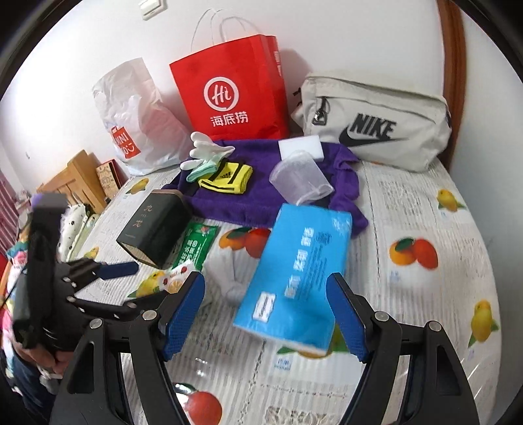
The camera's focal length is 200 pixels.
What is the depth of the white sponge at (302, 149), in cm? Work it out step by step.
True span ≈ 8.1 cm
Endpoints: (279, 152), (322, 147)
Apparent span = √((322 − 279)² + (152 − 147)²) = 43 px
Distance from the camera = focal length × true span / apparent span = 200 × 8.1 / 43 = 37.7 cm
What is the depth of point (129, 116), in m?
0.350
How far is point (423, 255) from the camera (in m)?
0.216
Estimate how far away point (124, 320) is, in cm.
12.1
